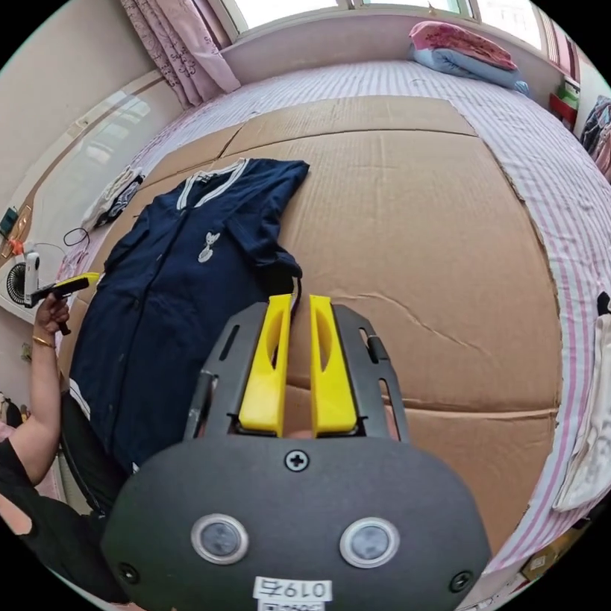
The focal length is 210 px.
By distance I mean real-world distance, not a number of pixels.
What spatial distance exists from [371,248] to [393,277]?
51mm

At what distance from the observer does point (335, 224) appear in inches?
11.52

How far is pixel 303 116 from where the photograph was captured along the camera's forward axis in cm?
48.3

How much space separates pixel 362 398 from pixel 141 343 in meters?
0.381

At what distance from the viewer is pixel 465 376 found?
0.168 m

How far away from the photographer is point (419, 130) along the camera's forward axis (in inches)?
13.03

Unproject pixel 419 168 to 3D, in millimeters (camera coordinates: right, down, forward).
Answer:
(201, -235, 287)

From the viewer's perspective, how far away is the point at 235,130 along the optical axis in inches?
23.22

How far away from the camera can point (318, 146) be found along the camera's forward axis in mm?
389

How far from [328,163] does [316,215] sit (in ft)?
0.489

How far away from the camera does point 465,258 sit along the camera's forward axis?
21.0 centimetres

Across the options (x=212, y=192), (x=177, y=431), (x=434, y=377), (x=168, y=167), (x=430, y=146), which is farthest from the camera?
(x=168, y=167)

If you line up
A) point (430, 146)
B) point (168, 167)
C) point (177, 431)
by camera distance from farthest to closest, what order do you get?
point (168, 167) > point (430, 146) > point (177, 431)

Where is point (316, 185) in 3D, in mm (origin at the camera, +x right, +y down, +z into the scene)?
(21, -213, 337)

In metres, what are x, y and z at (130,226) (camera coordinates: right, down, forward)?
(-0.609, -0.272, 0.543)

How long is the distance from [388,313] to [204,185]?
1.682 feet

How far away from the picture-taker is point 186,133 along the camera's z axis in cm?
87.3

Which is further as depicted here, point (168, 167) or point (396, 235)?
point (168, 167)

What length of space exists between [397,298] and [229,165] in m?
0.516

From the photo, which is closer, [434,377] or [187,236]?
[434,377]

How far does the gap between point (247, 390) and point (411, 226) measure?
0.280 metres

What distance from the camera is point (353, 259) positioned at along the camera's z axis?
26.1cm

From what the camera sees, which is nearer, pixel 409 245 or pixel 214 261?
pixel 409 245
